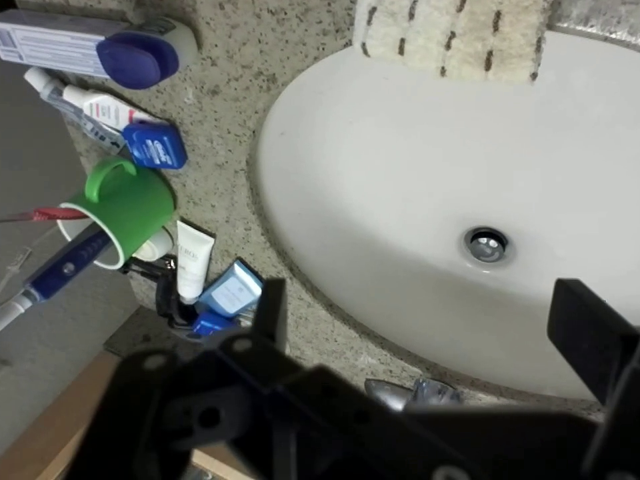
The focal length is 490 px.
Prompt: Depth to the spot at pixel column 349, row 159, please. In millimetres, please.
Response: 404mm

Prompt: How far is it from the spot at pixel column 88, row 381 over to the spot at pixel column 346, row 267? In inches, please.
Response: 16.6in

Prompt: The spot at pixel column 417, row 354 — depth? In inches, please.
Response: 21.0in

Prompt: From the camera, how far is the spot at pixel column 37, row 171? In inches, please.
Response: 40.8in

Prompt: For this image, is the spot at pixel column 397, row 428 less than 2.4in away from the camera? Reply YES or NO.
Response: NO

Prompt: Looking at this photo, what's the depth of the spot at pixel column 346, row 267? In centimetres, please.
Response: 51.4cm

